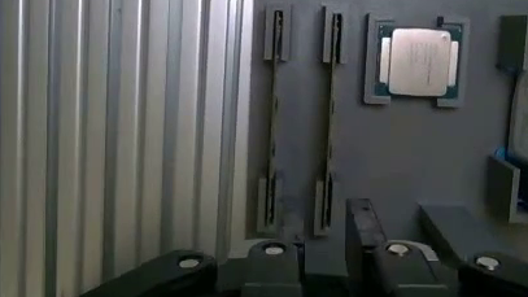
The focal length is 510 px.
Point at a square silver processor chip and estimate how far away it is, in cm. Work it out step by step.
Position in the image: (420, 51)
Opposite edges: (419, 29), (419, 96)
Size in the image = 96 - 29 = 67 px
Actual size ≈ 4.3 cm
Distance from the camera = focal length × actual size / size in the image = 510 × 4.3 / 67 = 32.7 cm
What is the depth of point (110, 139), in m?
0.347
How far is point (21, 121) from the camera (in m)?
0.345
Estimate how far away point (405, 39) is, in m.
0.321
